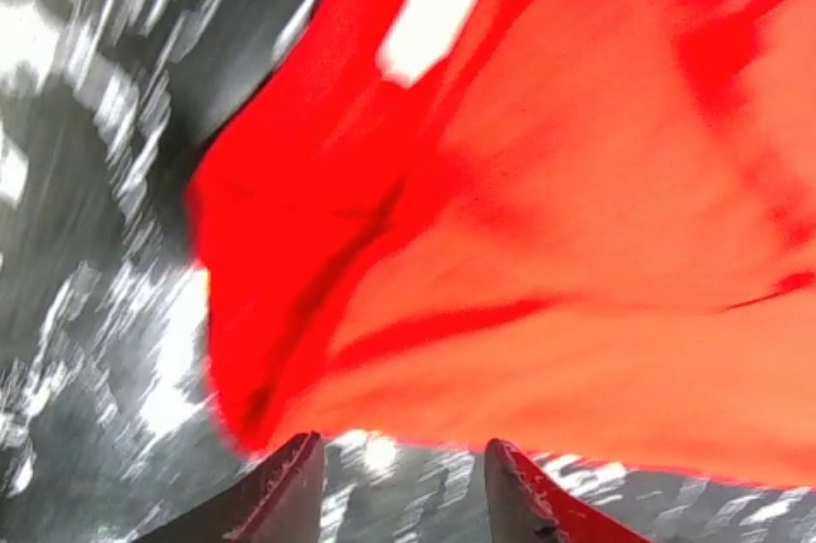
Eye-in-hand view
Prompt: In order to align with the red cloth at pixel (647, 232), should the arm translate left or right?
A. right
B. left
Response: A

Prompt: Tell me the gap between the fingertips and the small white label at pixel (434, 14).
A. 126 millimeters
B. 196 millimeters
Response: A

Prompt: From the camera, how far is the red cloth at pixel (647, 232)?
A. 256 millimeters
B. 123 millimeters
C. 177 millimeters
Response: A

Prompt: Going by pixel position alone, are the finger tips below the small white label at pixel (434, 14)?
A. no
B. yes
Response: B

